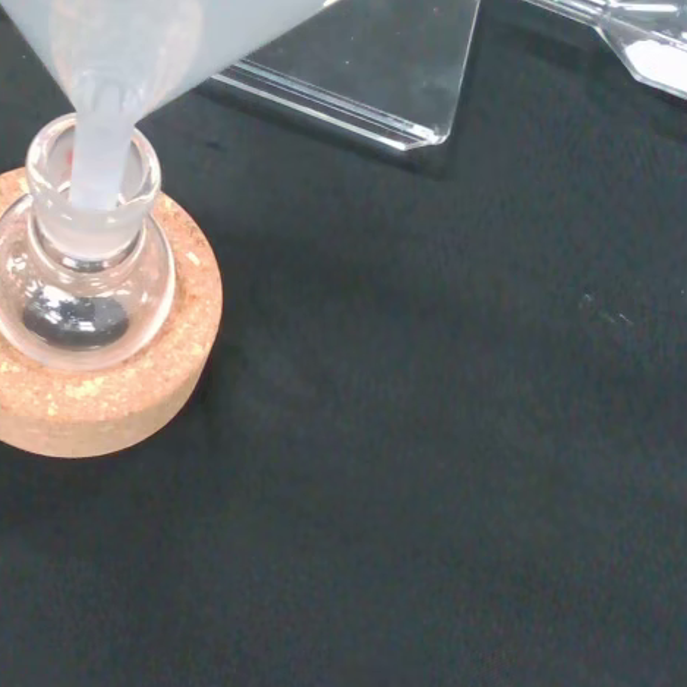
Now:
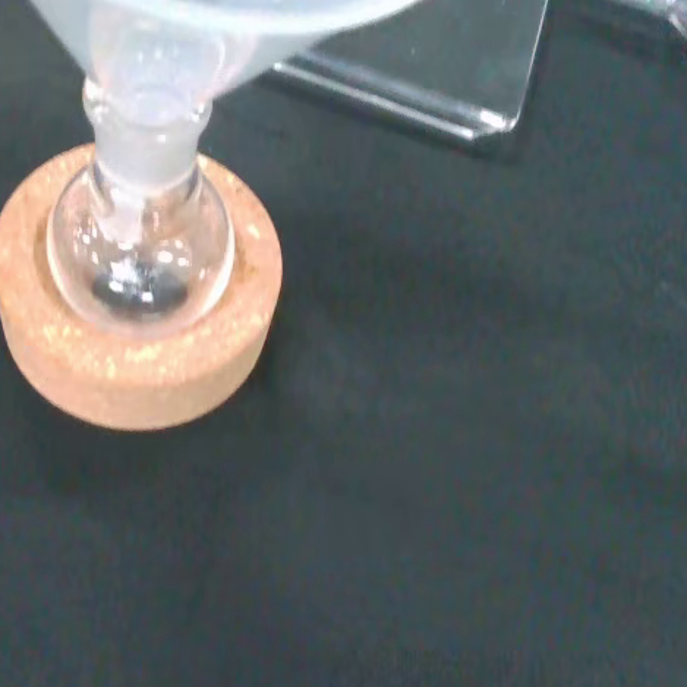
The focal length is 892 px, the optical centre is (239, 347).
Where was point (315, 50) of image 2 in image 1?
[251, 61]
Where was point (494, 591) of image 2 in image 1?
[429, 605]
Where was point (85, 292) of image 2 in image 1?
[21, 324]
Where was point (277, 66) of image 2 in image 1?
[215, 77]
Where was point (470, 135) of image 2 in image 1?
[403, 148]
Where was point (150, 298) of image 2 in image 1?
[90, 328]
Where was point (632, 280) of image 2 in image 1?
[557, 293]
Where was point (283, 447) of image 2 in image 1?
[224, 470]
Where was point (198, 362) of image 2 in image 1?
[139, 394]
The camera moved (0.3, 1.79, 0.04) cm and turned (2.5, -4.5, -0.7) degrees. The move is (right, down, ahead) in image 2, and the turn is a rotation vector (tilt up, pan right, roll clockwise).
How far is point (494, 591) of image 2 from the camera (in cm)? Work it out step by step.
Match in image 1: (429, 605)
Lens distortion: small
Corrected for the turn = (429, 605) rotated by (-2.5, 4.5, 0.7) degrees = (503, 656)
Disparity in y = 656 − 591 = 65 px
Pixels from centre = 656 − 347 = 309 px
Depth = (focal length × move down − pixels from centre × move ahead) / disparity = (892 × 1.79 − 309 × 0.04) / 65 = (1596.68 − 12.36) / 65 = 1584.32 / 65 = 24.4 cm
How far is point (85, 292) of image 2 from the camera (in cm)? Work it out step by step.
Match in image 1: (21, 324)
Lens distortion: small
Corrected for the turn = (21, 324) rotated by (-2.5, 4.5, 0.7) degrees = (94, 361)
Disparity in y = 361 − 292 = 69 px
Pixels from centre = 361 − 347 = 14 px
Depth = (focal length × move down − pixels from centre × move ahead) / disparity = (892 × 1.79 − 14 × 0.04) / 69 = (1596.68 − 0.56) / 69 = 1596.12 / 69 = 23.1 cm
